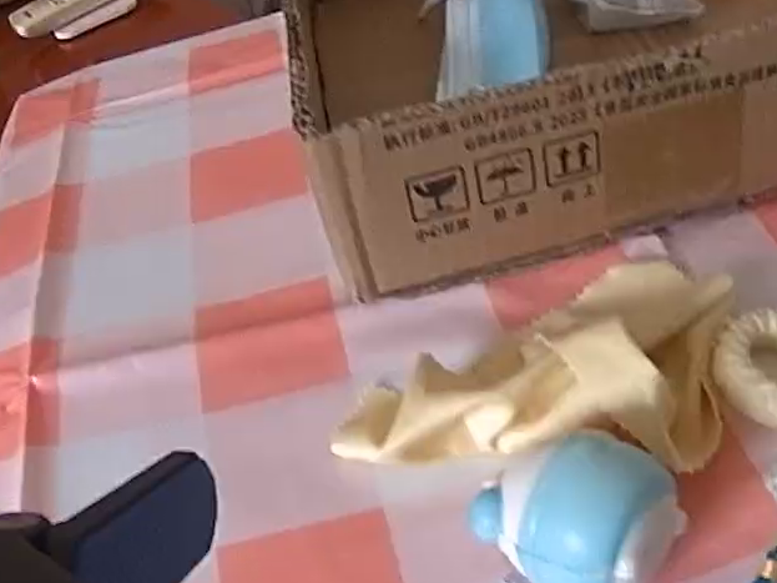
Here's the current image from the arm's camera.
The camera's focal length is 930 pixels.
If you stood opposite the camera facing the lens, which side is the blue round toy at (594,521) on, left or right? left
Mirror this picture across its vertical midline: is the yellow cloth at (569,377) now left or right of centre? left
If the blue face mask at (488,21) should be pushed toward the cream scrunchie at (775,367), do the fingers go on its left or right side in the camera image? left
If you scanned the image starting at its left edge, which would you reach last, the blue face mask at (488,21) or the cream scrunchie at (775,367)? the cream scrunchie
